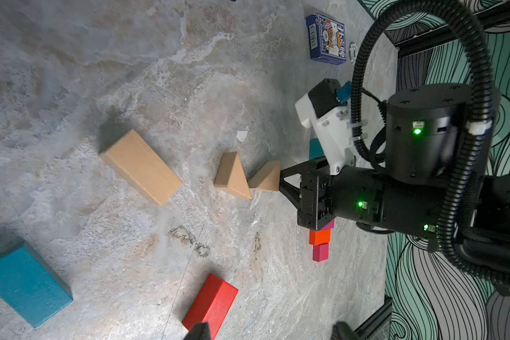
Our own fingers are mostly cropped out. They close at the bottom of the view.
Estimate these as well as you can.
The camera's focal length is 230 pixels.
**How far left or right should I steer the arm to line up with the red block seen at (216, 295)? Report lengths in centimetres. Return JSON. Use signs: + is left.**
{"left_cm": 5.8}

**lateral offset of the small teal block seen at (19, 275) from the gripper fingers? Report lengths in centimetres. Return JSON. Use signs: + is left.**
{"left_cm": 16.7}

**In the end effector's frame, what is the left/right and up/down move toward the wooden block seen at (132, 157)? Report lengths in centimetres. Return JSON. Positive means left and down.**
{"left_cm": 11.3, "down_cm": -3.2}

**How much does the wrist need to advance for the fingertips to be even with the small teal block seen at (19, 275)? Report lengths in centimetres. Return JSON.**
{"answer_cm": 5.5}

